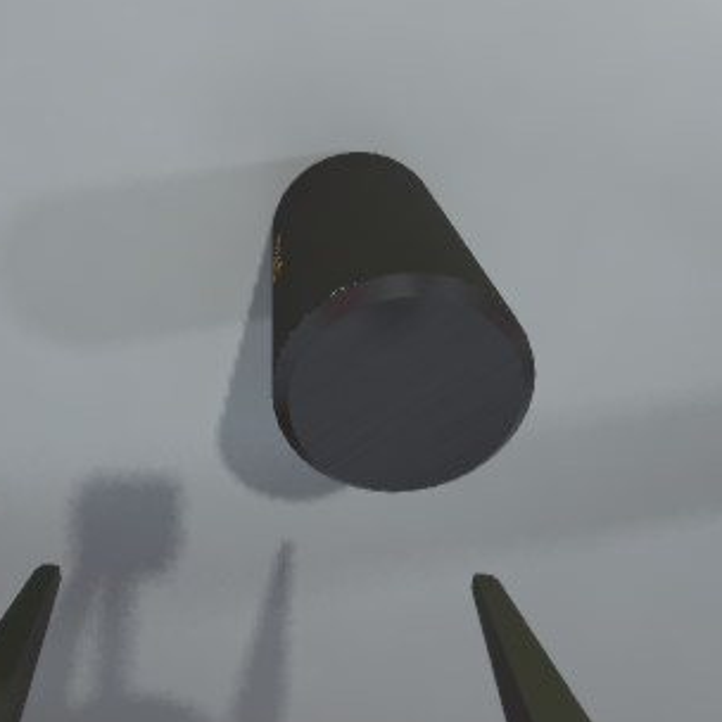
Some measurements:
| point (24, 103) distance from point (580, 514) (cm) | 32.1 |
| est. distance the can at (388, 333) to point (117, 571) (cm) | 27.1 |
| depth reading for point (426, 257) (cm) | 17.1 |
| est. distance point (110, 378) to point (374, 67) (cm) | 17.5 |
